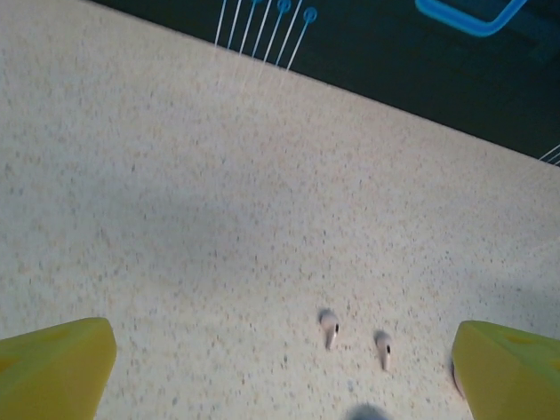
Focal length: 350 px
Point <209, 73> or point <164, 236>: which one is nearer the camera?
point <164, 236>
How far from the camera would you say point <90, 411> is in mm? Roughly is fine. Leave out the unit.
83
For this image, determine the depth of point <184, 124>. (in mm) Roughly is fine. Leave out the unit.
399
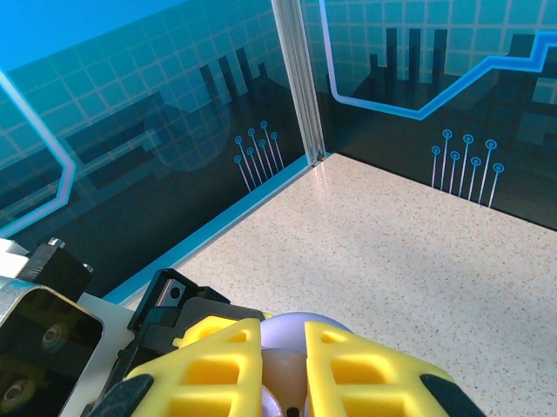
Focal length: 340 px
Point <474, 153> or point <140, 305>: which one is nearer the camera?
point <140, 305>
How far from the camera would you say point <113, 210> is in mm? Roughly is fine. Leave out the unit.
638
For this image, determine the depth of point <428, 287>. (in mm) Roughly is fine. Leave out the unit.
522
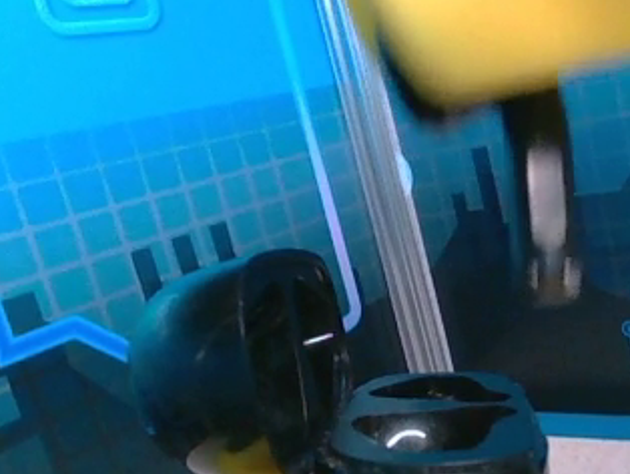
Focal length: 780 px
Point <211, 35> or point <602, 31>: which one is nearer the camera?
point <602, 31>
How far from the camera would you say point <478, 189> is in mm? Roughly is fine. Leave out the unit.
832
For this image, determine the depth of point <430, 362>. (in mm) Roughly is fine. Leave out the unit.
912
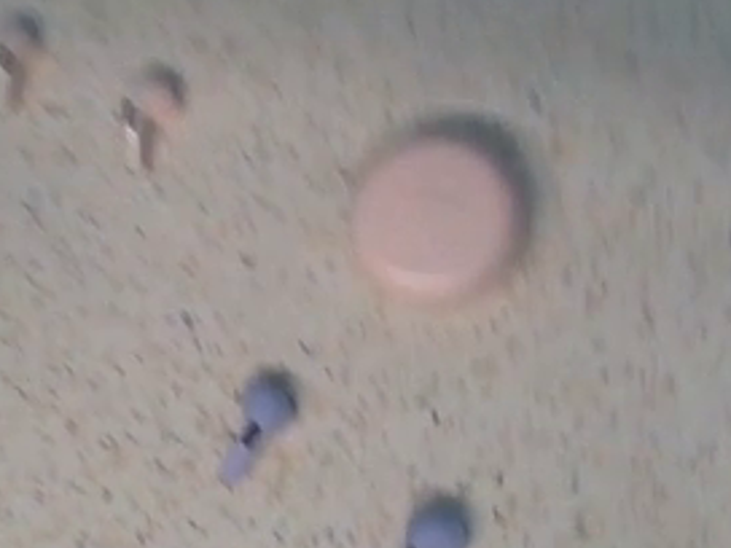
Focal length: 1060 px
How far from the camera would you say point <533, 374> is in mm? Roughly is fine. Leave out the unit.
306
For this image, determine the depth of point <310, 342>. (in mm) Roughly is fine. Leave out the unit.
321
